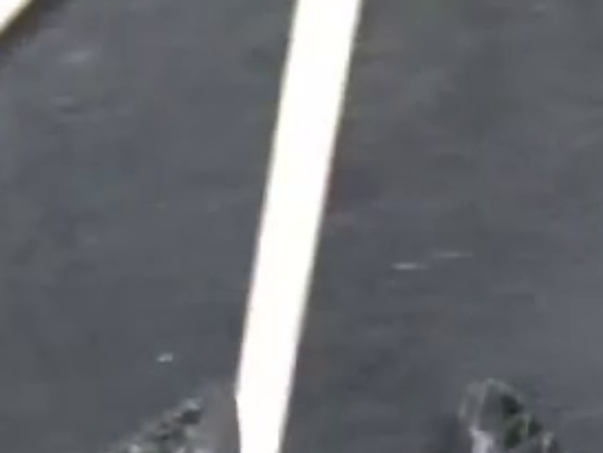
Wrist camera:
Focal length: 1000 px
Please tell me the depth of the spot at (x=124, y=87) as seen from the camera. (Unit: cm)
12.2cm.

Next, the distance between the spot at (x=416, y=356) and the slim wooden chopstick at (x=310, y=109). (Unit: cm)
3.4cm.

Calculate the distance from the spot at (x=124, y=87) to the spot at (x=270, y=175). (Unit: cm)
2.0cm.

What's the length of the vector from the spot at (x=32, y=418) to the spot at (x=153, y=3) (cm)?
5.4cm.

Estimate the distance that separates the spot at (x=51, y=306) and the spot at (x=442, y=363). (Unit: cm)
5.0cm.

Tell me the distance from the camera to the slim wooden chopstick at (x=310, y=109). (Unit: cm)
12.2cm.

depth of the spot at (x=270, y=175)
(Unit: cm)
12.3cm.

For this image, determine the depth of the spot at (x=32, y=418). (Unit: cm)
12.8cm.

